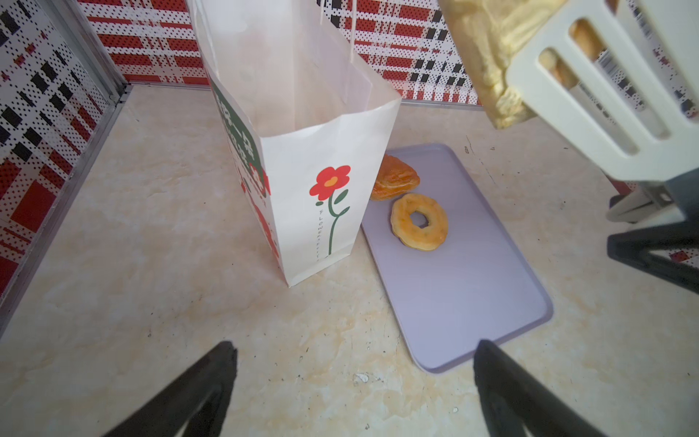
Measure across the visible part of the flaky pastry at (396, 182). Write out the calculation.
Actual size ≈ 7.0 cm
Edges: (391, 199), (404, 162)
Size in the image = √((404 − 391)² + (199 − 162)²) = 39 px
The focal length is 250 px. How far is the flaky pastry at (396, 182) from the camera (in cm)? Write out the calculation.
Distance = focal length × actual size / size in the image = 250 × 7.0 / 39 = 44.9 cm
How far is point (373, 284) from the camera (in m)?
0.38
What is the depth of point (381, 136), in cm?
20.2
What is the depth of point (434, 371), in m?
0.33
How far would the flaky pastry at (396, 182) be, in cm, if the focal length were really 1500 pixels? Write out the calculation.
Distance = focal length × actual size / size in the image = 1500 × 7.0 / 39 = 269.2 cm
